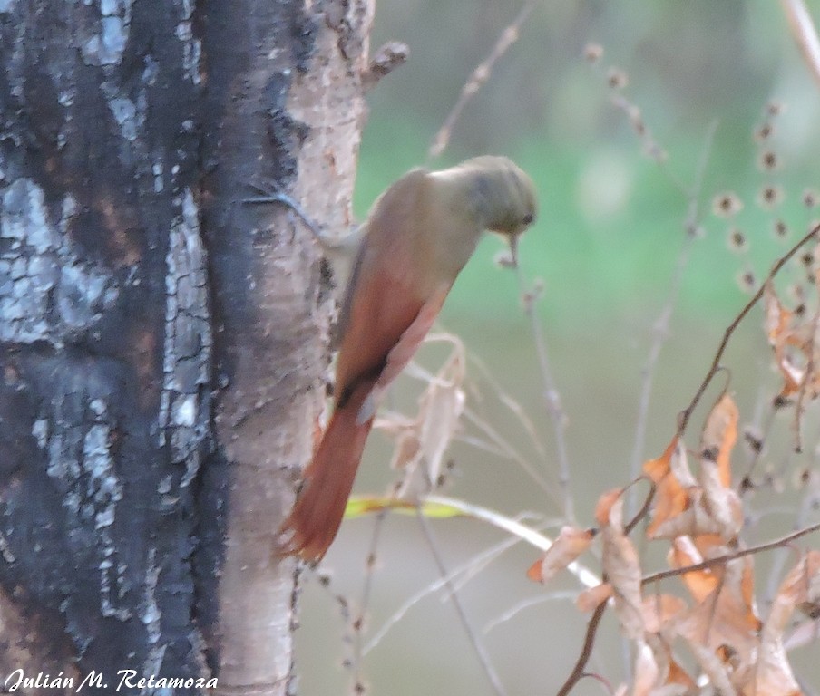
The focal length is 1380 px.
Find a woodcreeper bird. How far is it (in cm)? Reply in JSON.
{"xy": [398, 314], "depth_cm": 50.0}
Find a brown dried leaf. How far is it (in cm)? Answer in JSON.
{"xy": [428, 428], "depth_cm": 56.2}
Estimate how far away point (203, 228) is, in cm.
43.8
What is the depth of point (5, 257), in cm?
43.0
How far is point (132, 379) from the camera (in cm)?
43.7
